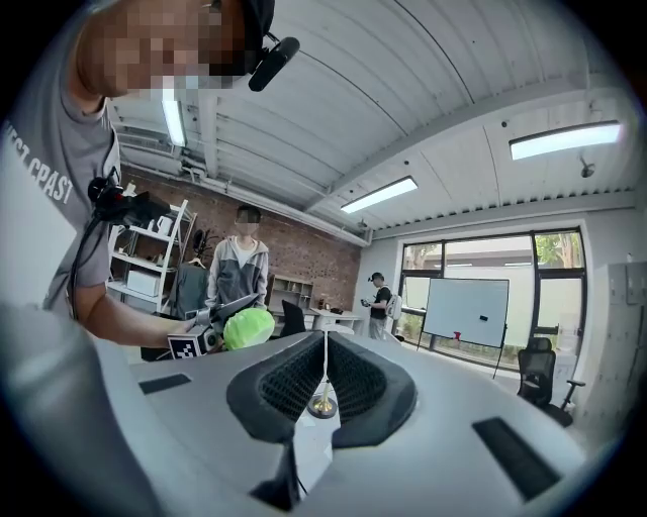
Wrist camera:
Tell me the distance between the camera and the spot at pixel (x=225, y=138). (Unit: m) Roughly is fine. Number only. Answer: 1.5
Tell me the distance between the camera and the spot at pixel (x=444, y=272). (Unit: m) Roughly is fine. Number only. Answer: 2.5
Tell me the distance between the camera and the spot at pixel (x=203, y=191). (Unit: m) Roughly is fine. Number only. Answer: 2.2
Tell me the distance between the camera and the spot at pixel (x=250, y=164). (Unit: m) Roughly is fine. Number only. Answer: 2.1
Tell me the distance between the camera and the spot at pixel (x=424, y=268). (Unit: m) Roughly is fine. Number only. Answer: 2.9
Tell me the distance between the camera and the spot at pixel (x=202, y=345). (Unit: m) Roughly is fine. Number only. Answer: 0.2
